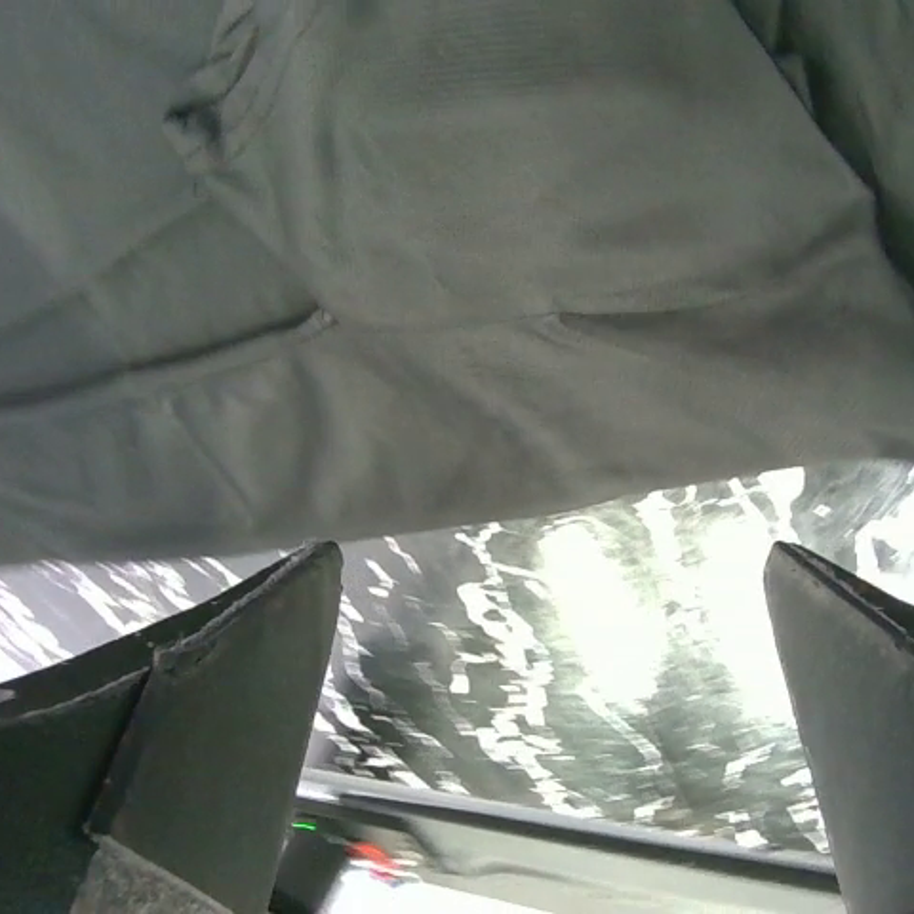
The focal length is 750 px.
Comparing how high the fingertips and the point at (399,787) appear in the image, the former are higher.
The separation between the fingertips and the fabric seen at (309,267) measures 0.154m.
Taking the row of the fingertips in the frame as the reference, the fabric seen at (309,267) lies above it.
